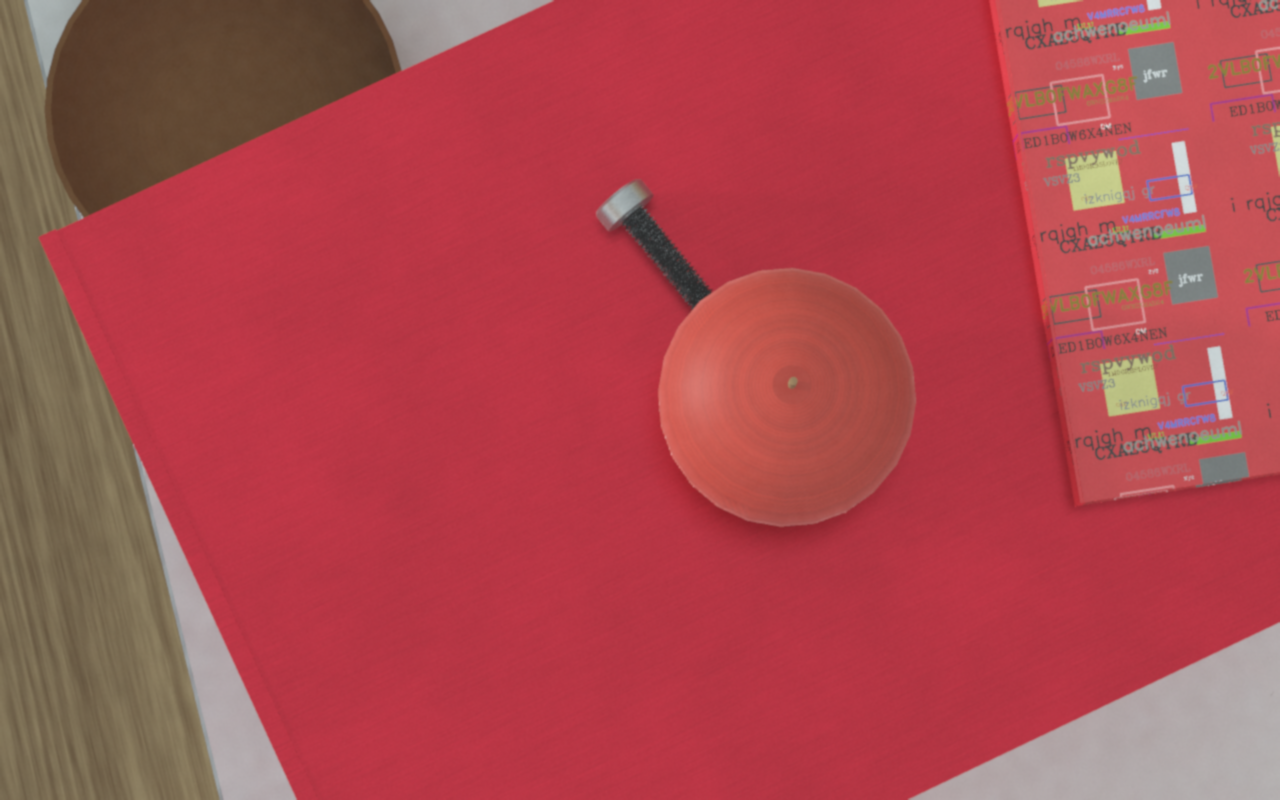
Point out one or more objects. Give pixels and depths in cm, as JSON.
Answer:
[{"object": "bolt", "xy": [652, 239], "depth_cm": 114.2}]

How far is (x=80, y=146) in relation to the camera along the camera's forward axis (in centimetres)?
169.7

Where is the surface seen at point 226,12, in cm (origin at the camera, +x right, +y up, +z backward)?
(-20.2, 18.9, -172.3)

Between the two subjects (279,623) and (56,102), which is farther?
(56,102)

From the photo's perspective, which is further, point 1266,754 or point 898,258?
point 1266,754

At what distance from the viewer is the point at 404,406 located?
3.767 ft

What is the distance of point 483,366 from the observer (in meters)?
1.150

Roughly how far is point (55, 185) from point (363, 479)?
58.77 inches

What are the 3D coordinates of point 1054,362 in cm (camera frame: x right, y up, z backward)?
(13.4, 1.2, -114.1)

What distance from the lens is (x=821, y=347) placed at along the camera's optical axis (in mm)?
1077

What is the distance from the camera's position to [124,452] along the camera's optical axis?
2568 millimetres

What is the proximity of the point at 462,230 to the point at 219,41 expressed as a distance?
603 mm

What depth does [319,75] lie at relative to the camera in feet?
5.656

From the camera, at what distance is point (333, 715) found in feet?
3.733

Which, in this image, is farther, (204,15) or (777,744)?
(204,15)

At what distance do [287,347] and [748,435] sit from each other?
167 mm

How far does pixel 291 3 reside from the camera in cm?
171.6

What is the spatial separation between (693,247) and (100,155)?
24.45 inches
